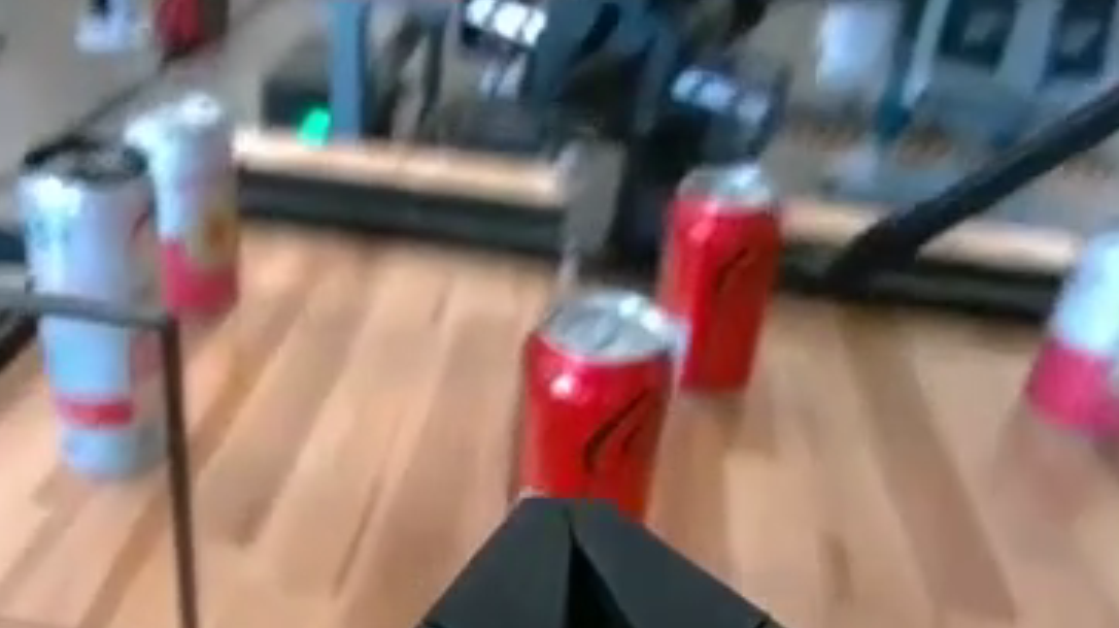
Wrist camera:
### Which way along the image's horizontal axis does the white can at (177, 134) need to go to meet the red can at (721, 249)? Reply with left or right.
right

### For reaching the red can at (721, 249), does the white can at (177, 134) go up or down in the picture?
down

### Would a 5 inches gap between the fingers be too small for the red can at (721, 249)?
no

